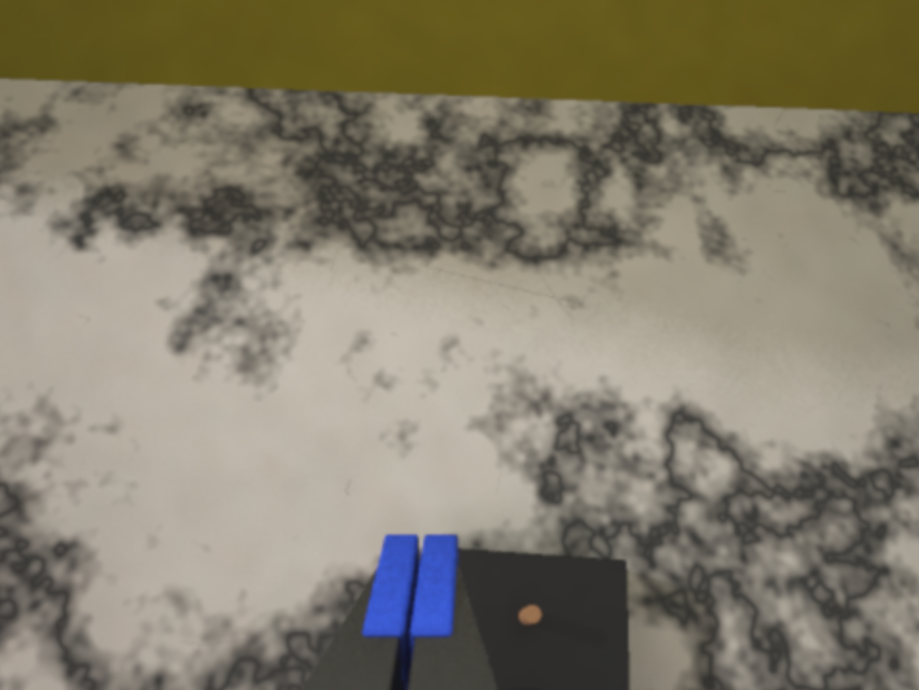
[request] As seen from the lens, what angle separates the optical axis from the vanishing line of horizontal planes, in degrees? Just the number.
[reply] 64
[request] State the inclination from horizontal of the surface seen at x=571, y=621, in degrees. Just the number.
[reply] 0
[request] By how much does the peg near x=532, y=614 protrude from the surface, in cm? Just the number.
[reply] 1
